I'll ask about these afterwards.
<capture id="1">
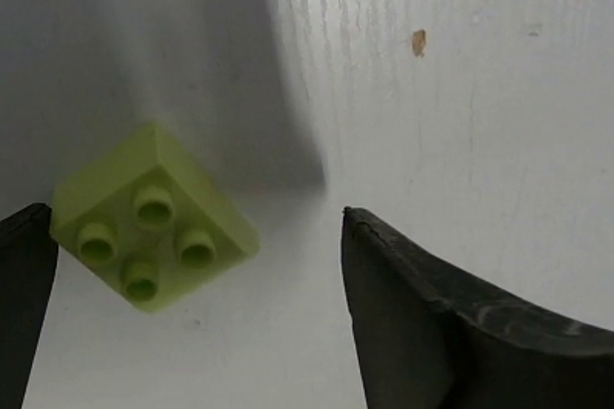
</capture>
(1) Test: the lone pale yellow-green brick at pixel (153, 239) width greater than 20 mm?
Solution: Yes.
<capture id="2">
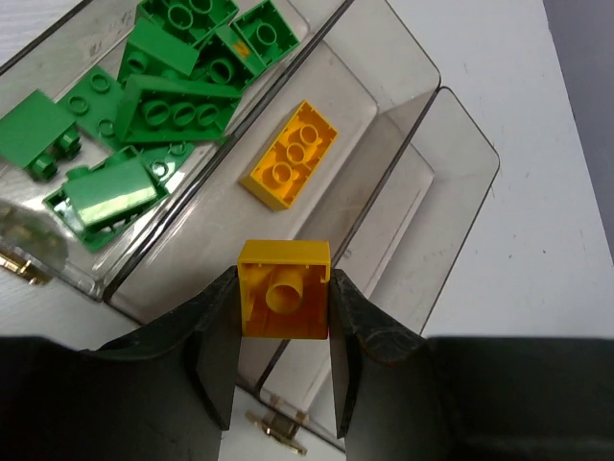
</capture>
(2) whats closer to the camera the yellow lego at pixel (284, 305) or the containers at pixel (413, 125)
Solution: The yellow lego.
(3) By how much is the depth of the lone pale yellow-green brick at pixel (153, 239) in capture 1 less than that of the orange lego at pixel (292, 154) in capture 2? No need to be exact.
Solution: 99 mm.
